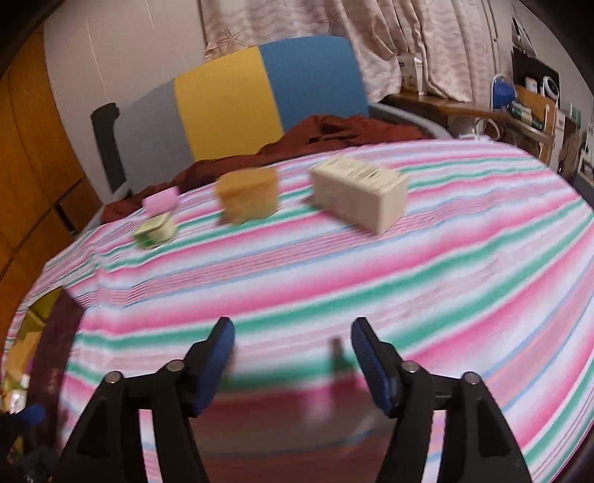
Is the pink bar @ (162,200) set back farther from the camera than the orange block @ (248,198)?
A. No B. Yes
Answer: B
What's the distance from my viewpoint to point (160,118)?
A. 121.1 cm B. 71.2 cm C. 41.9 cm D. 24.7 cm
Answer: B
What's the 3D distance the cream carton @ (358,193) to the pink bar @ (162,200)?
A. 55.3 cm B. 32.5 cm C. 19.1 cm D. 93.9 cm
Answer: B
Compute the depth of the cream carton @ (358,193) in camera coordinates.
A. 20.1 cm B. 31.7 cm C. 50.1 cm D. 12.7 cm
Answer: A
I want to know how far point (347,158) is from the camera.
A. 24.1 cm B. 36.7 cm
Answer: A
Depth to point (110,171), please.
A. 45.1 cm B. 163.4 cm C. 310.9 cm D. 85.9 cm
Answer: D
